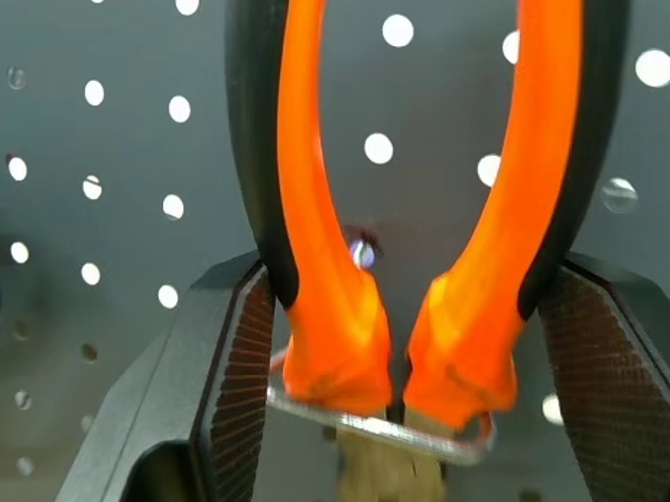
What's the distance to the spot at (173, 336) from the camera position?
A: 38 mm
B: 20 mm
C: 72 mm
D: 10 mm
C
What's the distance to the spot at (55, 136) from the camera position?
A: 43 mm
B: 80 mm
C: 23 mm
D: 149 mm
D
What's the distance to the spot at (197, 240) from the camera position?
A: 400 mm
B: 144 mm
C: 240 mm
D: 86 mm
B
